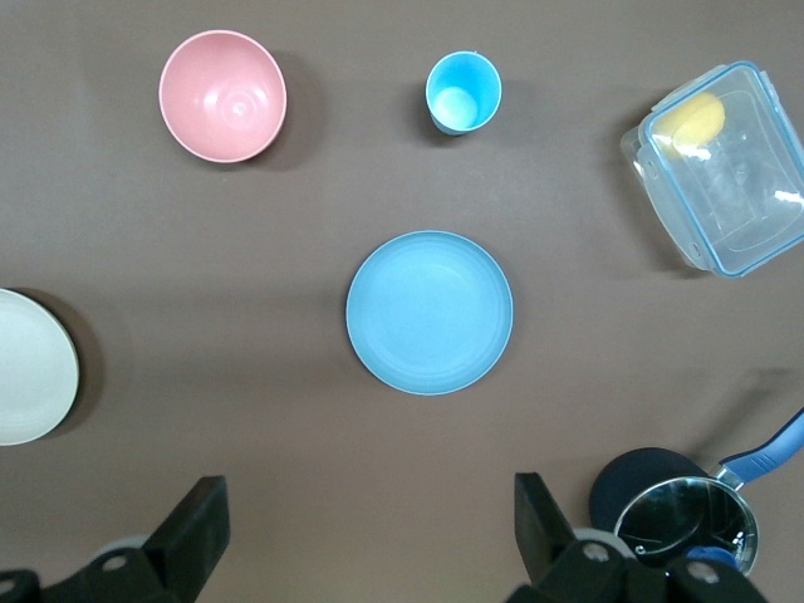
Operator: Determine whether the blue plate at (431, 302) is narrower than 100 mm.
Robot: no
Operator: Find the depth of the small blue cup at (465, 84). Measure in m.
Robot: 0.543 m
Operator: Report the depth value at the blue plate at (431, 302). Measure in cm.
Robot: 59.7 cm
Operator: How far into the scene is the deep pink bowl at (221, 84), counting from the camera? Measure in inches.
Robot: 21.4 in
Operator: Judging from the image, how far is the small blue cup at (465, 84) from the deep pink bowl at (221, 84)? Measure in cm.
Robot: 27.4 cm
